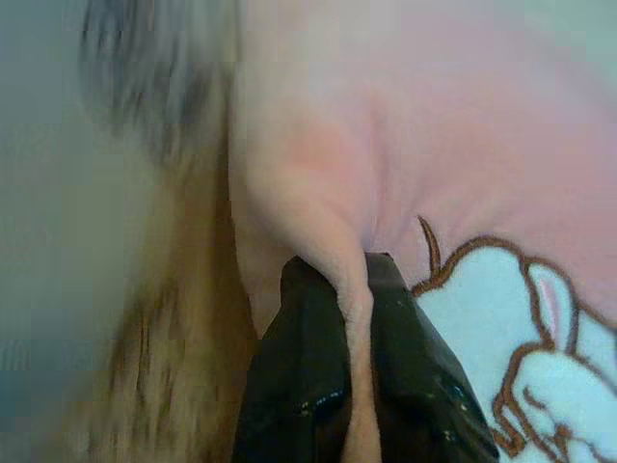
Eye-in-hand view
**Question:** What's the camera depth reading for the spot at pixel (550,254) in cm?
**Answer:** Approximately 11.3 centimetres.

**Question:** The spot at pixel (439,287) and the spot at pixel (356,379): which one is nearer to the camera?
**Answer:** the spot at pixel (356,379)

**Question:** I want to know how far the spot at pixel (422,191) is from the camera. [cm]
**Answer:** The spot at pixel (422,191) sits about 11.0 centimetres away.

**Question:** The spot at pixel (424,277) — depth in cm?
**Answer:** Roughly 10.6 centimetres.

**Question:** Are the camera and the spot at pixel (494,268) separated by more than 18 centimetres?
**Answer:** Nope

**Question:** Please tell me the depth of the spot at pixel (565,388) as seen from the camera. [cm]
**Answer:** I'd estimate 10.1 centimetres.

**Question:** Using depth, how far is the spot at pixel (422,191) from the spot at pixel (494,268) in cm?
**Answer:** Straight line: 2.9 centimetres.

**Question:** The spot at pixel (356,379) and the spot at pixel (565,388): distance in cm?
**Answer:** Straight line: 7.1 centimetres.

